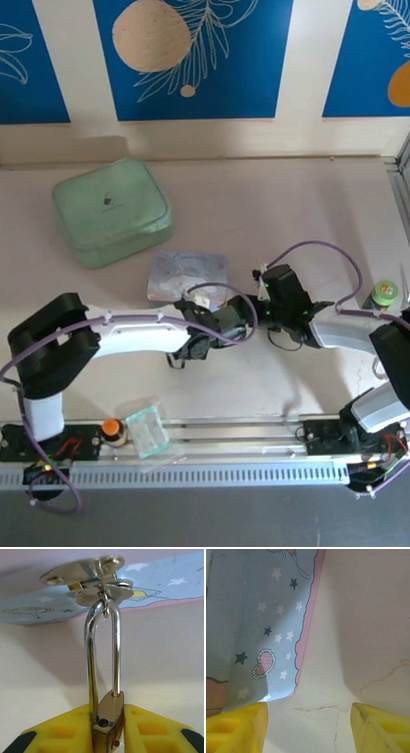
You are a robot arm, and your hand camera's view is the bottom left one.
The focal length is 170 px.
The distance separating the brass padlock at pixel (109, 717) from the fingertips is 0.6 inches.
